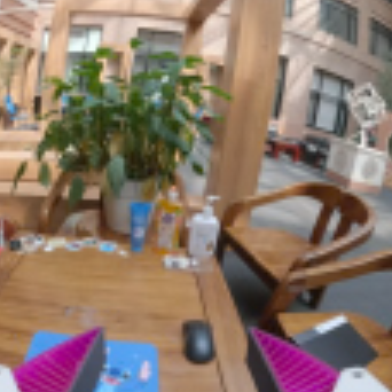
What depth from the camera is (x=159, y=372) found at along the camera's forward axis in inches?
19.45

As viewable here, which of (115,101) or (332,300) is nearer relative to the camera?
(115,101)

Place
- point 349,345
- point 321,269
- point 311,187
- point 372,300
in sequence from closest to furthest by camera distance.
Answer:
point 349,345
point 321,269
point 311,187
point 372,300

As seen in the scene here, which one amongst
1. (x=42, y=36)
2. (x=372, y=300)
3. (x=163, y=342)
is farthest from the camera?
(x=42, y=36)

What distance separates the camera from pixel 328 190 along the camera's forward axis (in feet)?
5.356

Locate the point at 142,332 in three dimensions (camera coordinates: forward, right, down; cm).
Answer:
(59.6, -11.3, 29.2)

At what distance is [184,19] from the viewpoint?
4370 mm

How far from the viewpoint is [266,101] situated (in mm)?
1906

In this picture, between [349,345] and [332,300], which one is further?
[332,300]

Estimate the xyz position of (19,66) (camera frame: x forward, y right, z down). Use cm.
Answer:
(578.4, -412.3, -320.5)

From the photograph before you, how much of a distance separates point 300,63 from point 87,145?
7.733 meters

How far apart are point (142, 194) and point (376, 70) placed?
945.8 cm

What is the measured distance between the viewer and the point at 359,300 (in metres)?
1.850

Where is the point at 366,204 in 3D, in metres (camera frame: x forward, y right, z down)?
(1.390, 0.890, 0.026)

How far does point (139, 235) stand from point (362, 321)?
0.944 m

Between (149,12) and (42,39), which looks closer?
(149,12)

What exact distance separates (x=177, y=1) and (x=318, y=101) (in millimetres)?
5113

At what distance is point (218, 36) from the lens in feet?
21.982

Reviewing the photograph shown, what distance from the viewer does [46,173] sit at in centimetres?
135.3

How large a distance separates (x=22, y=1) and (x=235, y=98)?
6.885m

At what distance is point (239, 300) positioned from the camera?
1719 mm

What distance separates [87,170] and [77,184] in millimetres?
92

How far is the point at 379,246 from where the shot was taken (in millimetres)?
2838
